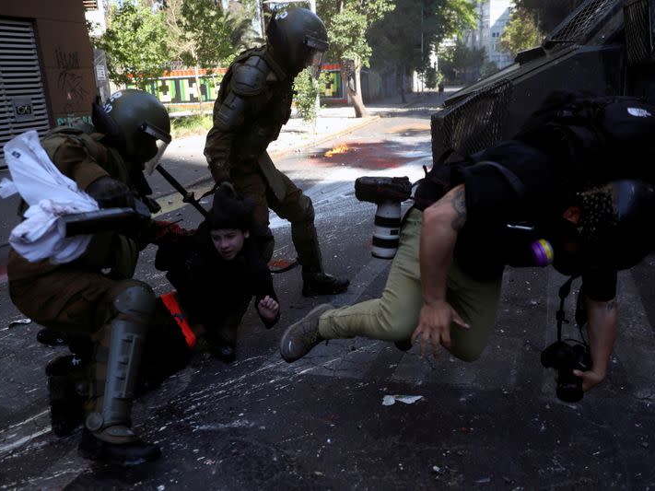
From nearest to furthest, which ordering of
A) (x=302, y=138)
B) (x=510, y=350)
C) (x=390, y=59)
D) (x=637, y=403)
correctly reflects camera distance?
1. (x=637, y=403)
2. (x=510, y=350)
3. (x=302, y=138)
4. (x=390, y=59)

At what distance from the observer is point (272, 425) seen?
2.56 metres

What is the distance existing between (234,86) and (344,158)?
25.3 feet

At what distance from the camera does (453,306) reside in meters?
2.34

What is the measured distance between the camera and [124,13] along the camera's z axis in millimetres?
15131

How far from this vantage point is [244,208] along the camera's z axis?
2.99 meters

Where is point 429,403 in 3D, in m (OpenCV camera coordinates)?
(0.46, 0.71, 2.67)

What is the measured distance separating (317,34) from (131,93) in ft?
4.51

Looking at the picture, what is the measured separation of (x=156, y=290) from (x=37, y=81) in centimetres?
884

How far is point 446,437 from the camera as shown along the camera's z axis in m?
2.41

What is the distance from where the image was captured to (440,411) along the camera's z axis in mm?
2597

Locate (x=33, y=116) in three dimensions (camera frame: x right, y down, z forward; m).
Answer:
(-5.55, -2.44, 11.24)

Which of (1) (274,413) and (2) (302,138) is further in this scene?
(2) (302,138)

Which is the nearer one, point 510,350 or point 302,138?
point 510,350

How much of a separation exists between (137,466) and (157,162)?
1.53 m

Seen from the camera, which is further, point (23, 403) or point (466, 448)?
point (23, 403)

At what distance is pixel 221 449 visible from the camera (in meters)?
2.40

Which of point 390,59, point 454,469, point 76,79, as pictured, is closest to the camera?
point 454,469

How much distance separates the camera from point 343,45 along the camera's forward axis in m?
19.5

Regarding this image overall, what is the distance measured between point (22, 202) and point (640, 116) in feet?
7.26

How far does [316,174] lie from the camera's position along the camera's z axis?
30.5 feet

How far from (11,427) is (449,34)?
37243 mm

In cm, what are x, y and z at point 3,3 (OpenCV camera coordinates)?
(-556, -416, 1020)
